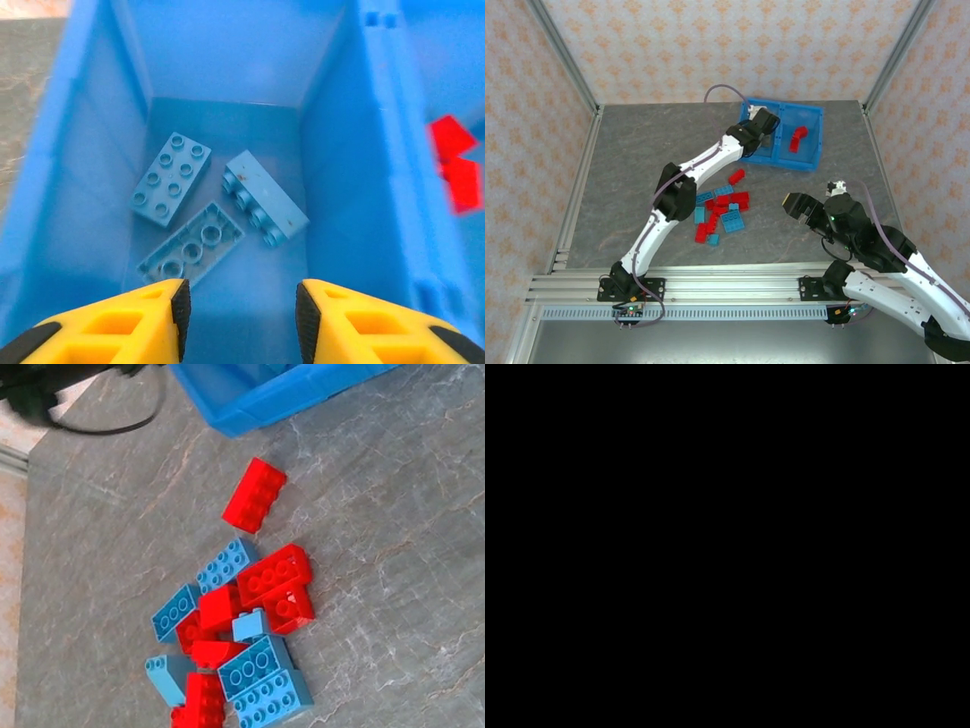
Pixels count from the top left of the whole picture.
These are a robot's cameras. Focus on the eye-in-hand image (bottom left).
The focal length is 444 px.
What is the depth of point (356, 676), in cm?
33.3
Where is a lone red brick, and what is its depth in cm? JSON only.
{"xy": [254, 493], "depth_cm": 39.9}
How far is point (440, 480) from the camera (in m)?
0.315
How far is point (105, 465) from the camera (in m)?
0.657
